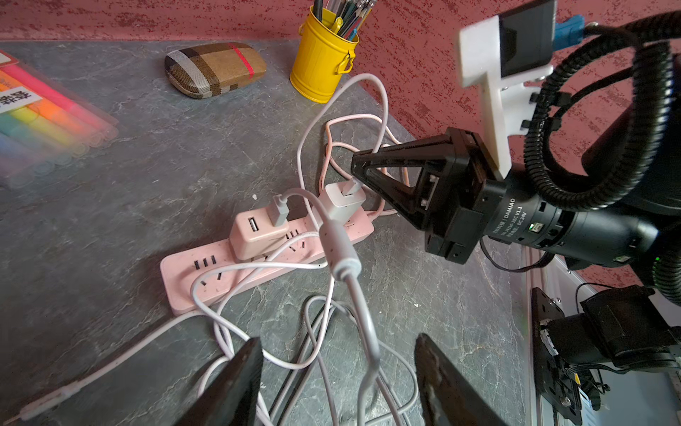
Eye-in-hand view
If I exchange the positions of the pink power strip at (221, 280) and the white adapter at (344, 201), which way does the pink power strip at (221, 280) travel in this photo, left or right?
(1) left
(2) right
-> (2)
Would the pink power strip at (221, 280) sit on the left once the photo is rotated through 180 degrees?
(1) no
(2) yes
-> (1)
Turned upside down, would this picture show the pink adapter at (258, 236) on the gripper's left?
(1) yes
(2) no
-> (2)
